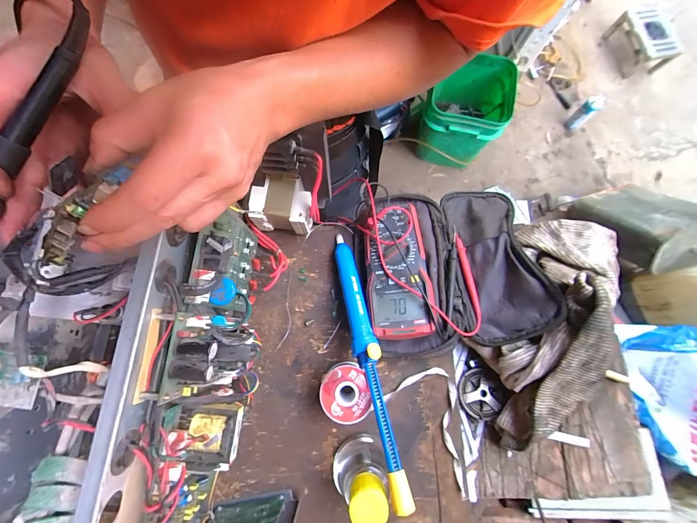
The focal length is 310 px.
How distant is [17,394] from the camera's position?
0.834 ft

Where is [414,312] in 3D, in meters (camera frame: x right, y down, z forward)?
(0.086, 0.066, 0.398)

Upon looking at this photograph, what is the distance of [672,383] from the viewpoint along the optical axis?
2.705 ft

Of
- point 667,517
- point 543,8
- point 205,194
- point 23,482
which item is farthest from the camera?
point 667,517

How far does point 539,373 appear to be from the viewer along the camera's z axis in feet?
1.161

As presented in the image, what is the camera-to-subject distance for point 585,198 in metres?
1.326

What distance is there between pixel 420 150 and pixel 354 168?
1053mm

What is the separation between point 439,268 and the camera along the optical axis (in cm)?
43.4

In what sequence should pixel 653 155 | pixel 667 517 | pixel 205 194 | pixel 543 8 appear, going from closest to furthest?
pixel 205 194 < pixel 543 8 < pixel 667 517 < pixel 653 155

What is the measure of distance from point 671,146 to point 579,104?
972mm

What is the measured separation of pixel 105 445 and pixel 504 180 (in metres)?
1.545

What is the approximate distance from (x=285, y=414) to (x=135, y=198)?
34.3 centimetres

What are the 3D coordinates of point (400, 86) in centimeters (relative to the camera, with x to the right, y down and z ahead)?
(4.9, -16.3, 28.6)

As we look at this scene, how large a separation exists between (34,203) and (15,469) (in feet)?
1.086

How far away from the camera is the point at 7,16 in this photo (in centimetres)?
146.5

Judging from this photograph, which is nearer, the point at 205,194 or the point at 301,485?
the point at 205,194

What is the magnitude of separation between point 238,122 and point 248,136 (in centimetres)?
1.2

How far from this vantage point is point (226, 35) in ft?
0.887

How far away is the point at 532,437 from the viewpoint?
0.351 m

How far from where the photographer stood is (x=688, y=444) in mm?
799

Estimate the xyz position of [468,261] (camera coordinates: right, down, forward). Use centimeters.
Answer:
(17.4, 0.0, 44.6)

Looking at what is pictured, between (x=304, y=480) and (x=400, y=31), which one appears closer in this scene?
(x=400, y=31)

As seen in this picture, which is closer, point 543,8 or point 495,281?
point 543,8
